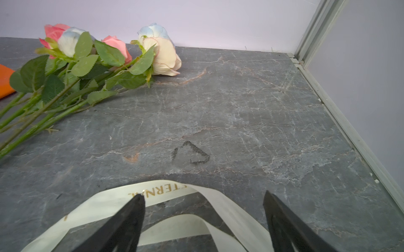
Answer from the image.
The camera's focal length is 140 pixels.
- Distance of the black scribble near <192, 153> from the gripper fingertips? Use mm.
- 97 millimeters
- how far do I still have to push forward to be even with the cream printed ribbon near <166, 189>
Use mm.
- 50 millimeters
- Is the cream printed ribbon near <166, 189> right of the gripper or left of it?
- left
